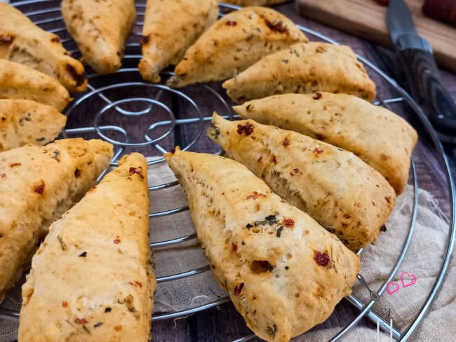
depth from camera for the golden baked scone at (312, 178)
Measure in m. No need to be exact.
It's 0.32 m away.
